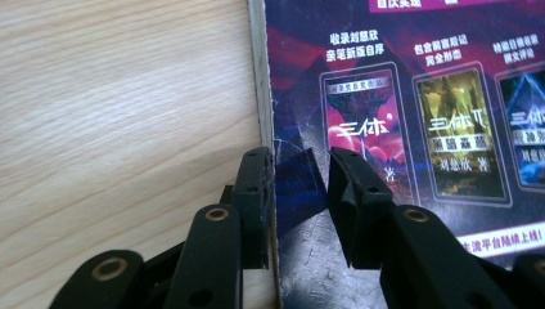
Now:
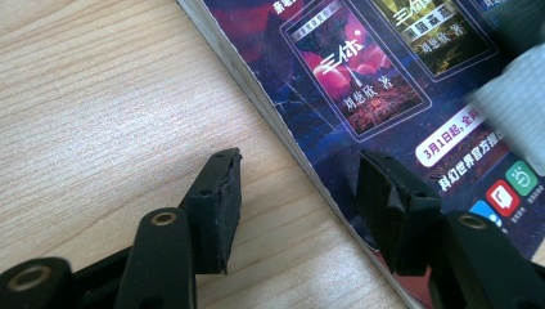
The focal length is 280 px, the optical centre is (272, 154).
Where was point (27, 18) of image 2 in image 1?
out of view
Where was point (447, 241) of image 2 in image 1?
on the gripper
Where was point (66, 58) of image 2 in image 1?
out of view
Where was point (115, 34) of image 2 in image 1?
out of view
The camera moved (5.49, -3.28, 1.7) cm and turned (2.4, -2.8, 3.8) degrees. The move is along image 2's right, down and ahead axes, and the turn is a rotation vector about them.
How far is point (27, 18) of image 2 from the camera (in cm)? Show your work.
Same point in image 1: out of view, so can't triangulate
Depth by eye ≈ 10.9 cm
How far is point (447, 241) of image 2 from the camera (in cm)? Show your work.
Same point in image 1: it moves with the camera, so can't triangulate
Depth by eye ≈ 6.2 cm
